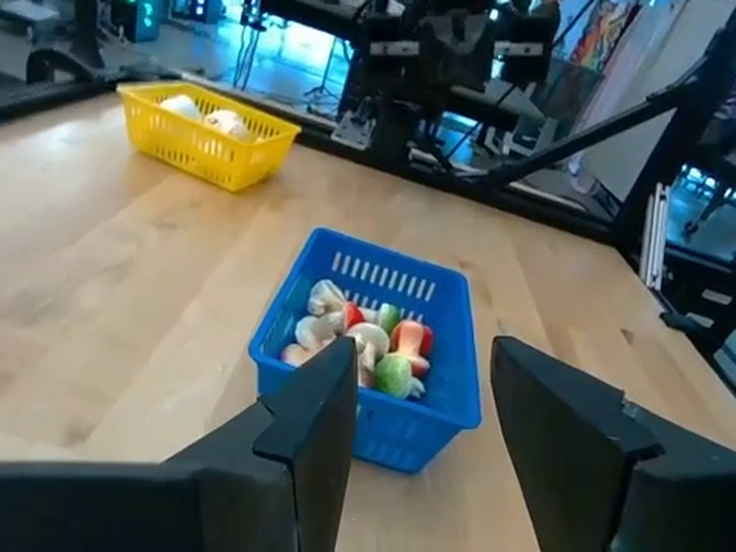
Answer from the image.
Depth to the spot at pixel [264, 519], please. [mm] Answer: 49
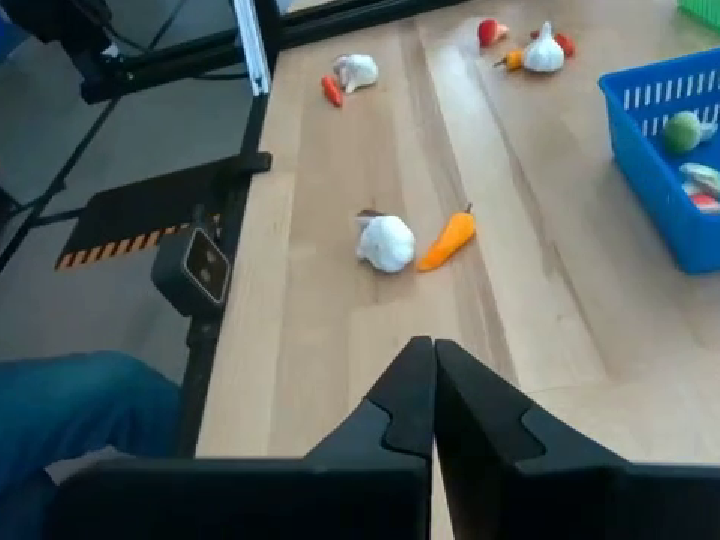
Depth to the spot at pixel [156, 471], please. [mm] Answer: 36
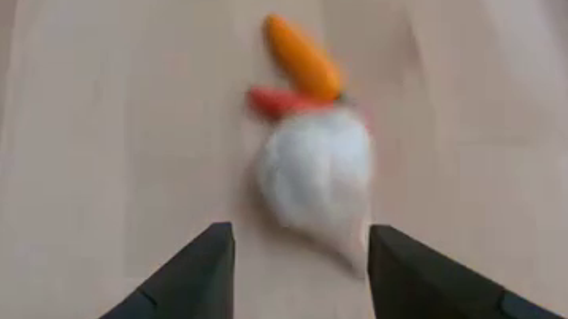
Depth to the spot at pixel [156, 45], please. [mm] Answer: 223
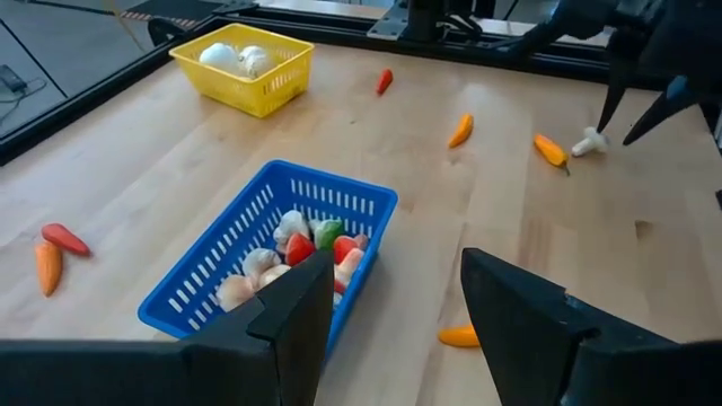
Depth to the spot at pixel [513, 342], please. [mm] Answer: 77
